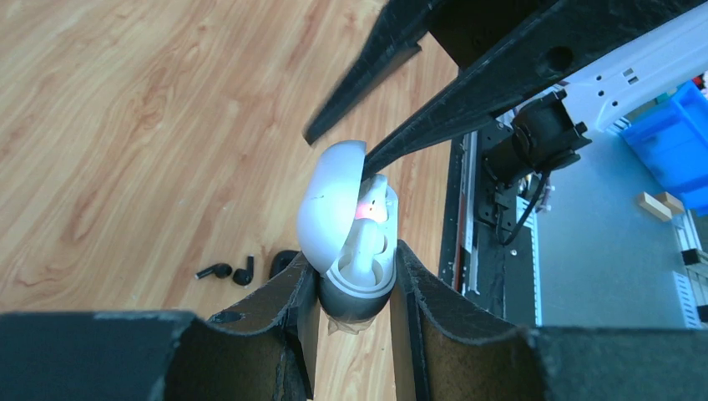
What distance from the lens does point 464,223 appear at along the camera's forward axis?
0.50 meters

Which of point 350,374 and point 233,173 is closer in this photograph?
point 350,374

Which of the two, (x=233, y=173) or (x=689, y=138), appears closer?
(x=233, y=173)

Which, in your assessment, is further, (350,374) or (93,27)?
(93,27)

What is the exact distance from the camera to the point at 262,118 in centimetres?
42.5

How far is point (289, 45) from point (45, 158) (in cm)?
30.6

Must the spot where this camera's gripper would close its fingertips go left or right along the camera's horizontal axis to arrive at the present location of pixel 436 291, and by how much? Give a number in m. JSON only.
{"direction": "right", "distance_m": 0.021}

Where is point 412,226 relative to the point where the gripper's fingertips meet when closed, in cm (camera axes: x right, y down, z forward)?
(6.6, 1.1, 30.5)

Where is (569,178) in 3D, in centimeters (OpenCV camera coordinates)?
(37.4, -4.6, 64.0)

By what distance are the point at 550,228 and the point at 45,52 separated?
26.42 inches

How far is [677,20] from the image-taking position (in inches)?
13.89

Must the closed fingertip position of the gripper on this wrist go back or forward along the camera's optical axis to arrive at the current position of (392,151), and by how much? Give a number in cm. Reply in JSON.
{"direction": "back", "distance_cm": 2.3}

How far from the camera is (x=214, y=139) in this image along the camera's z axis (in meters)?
0.39

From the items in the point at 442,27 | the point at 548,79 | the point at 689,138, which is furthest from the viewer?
the point at 689,138

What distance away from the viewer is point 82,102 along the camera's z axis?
347 millimetres

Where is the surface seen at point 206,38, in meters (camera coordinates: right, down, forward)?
(-0.188, -0.202, 0.437)

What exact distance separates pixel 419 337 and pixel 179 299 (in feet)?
0.99

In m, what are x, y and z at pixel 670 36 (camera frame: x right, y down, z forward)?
(0.310, -0.167, 0.357)

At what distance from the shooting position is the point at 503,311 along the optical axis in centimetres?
45.9

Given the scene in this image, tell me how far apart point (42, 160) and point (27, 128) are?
0.04 metres

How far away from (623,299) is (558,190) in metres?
0.20

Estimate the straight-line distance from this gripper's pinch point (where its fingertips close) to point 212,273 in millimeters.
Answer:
236

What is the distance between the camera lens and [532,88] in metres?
0.11

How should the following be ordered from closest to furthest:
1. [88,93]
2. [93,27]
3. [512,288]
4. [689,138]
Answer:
[88,93]
[93,27]
[512,288]
[689,138]

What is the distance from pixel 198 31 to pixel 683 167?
909 mm

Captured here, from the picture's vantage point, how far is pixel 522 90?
10.9 cm

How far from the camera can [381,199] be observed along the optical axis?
0.13 metres
